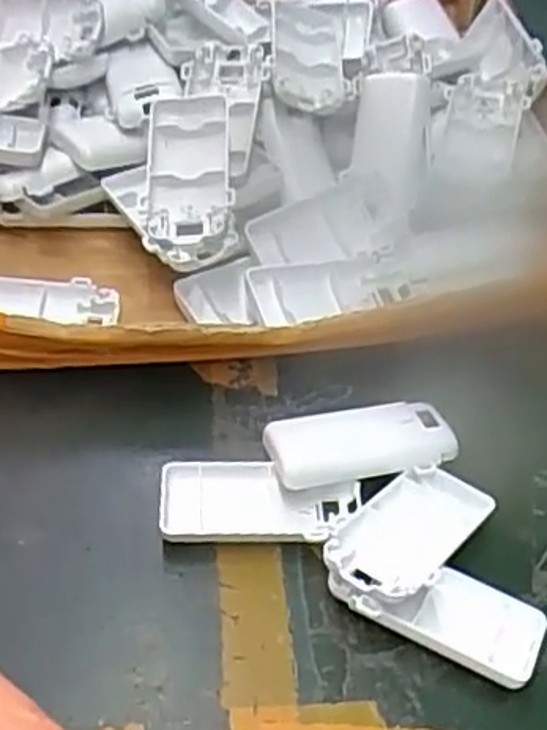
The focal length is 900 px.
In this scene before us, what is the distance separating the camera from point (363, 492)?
43.5cm

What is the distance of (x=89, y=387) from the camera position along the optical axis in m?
0.489

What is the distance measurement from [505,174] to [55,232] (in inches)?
11.02

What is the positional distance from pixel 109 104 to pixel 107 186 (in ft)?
0.189

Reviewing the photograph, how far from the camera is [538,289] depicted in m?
0.510

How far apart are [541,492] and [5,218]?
1.116ft

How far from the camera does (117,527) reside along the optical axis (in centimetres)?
42.9

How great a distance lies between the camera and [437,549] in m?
0.400

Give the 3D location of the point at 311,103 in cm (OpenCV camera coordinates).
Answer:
(2.2, -15.5, 55.4)

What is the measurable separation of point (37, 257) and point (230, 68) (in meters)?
0.162

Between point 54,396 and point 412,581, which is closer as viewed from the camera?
point 412,581

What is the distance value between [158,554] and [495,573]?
15.9 cm

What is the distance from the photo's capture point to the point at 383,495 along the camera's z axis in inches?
16.80

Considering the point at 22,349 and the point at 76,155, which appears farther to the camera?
the point at 76,155

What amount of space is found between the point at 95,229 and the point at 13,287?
0.067 m

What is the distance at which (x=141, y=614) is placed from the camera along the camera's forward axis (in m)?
0.400

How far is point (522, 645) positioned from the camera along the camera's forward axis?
1.248ft

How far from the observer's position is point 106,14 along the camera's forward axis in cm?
57.3

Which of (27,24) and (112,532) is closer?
(112,532)

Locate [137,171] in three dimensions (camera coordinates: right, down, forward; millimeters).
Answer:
(-80, -114, 544)

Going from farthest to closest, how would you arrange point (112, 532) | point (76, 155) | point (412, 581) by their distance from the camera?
point (76, 155) → point (112, 532) → point (412, 581)

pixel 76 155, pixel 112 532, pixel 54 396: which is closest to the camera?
pixel 112 532

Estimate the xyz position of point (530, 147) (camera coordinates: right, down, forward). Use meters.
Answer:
(0.161, -0.135, 0.581)
